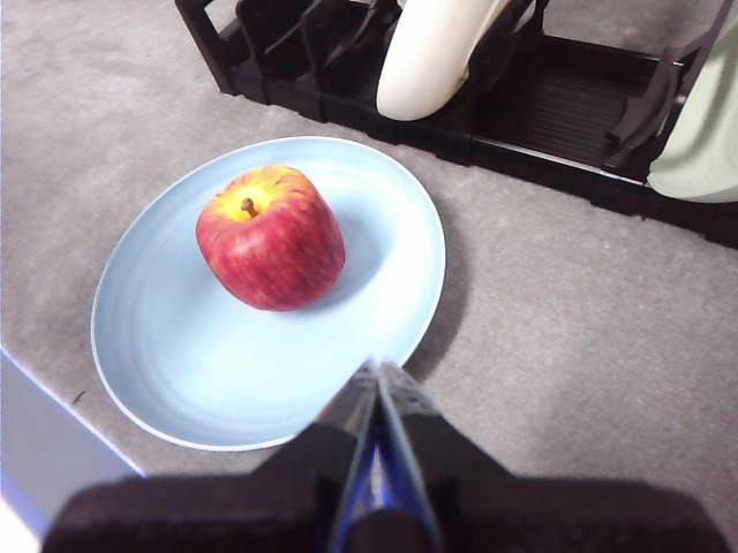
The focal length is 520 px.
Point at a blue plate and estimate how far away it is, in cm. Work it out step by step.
Location: (173, 347)
Edges: (107, 393), (421, 186)
Apparent size = sqrt((421 - 107)^2 + (393 - 186)^2) = 376 px
True size: about 19.5 cm
Depth = focal length * true size / apparent size = 520 * 19.5 / 376 = 27.0 cm
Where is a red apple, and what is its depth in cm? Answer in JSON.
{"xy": [272, 237], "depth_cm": 24.0}
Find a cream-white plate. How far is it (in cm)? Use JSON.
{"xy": [432, 53], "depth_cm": 23.2}
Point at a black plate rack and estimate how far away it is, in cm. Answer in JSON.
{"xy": [554, 127], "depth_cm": 32.8}
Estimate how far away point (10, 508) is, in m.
0.259
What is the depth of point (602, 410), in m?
0.236
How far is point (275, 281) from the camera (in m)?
0.249
